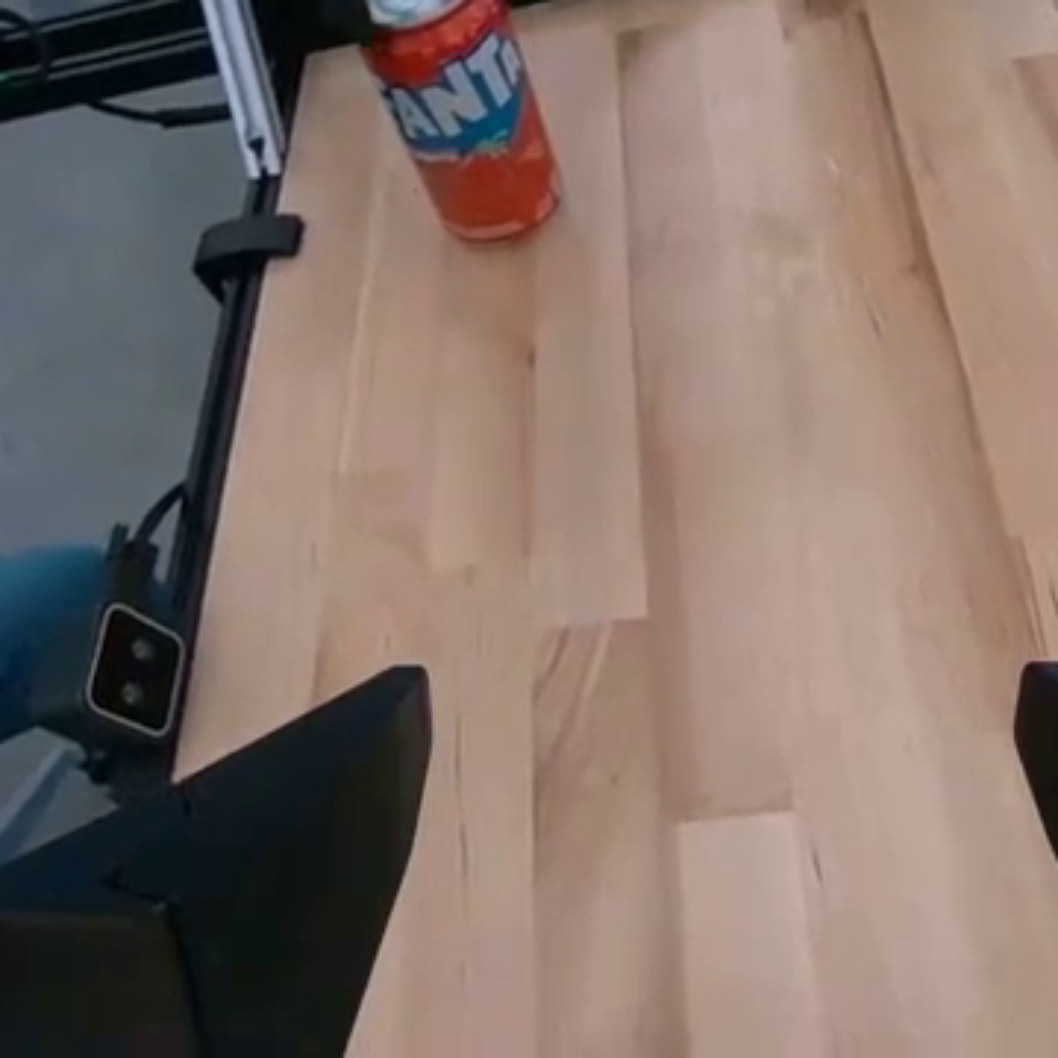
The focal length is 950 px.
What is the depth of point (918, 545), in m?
0.365
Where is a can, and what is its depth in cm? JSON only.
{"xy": [448, 54], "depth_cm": 38.8}
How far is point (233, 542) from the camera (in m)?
0.426
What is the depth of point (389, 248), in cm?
49.8
